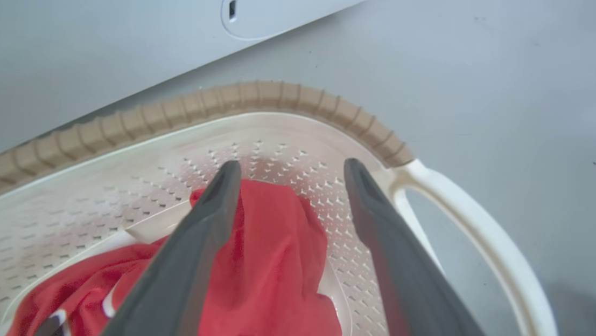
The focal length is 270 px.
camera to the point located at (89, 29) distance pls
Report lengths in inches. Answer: 5.0in
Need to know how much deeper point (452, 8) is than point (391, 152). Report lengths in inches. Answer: 7.9in
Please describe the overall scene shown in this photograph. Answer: A pale, perforated basket with a ribbed tan section along its rim holds red fabric. Two dark gripper fingers extend into the view from the bottom edge. A plain greyish surface surrounds the basket, and part of a pale object with a small dark slot is visible at the top.
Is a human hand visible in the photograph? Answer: No, none is visible.
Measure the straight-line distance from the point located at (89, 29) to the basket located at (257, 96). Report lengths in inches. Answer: 3.9in
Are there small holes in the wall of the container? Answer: Yes, there are many.
